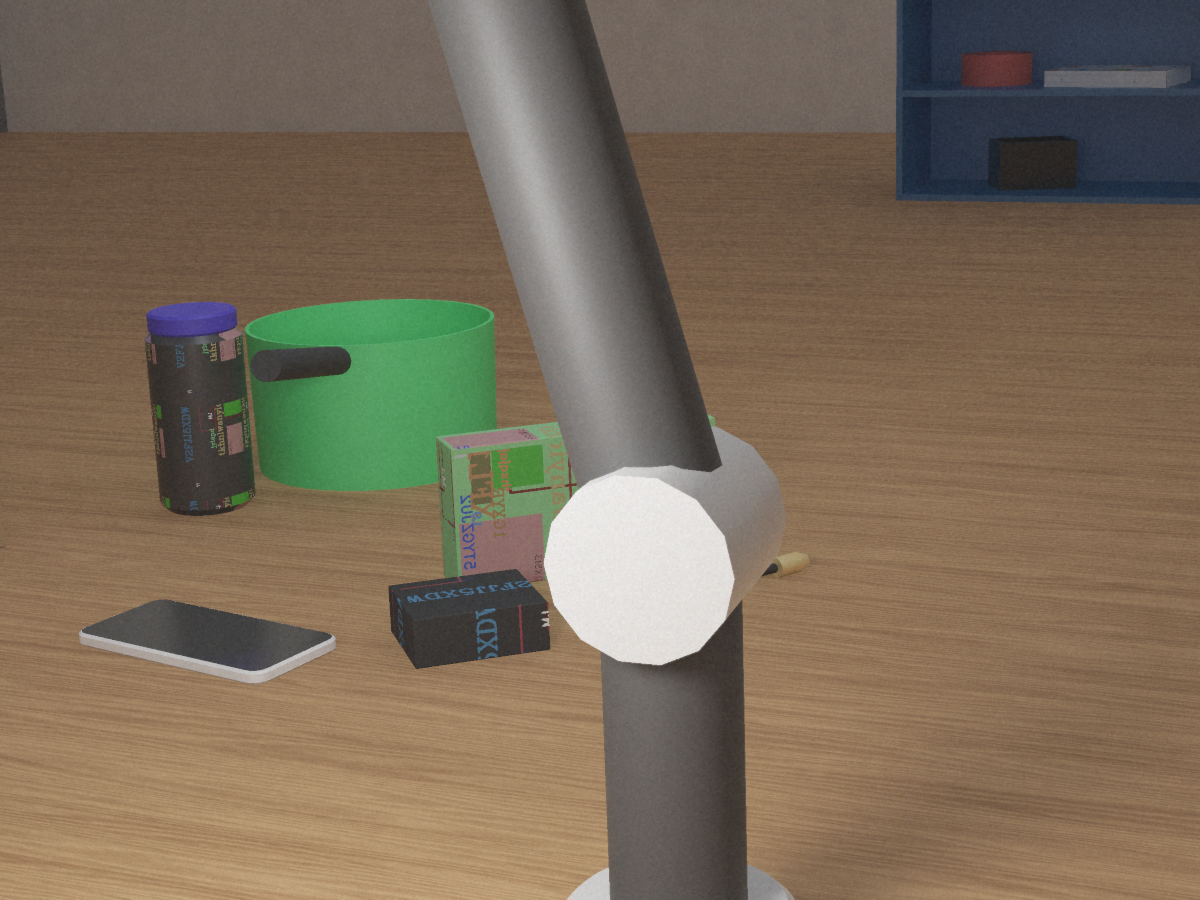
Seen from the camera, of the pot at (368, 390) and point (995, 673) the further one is the pot at (368, 390).
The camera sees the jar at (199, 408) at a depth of 1.42 m.
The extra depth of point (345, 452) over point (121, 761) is 0.49 m.
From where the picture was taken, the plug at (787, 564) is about 1.25 m away.
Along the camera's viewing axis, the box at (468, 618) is 1.12 m out.
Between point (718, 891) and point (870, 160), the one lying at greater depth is point (870, 160).
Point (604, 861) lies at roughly 0.87 m from the camera.
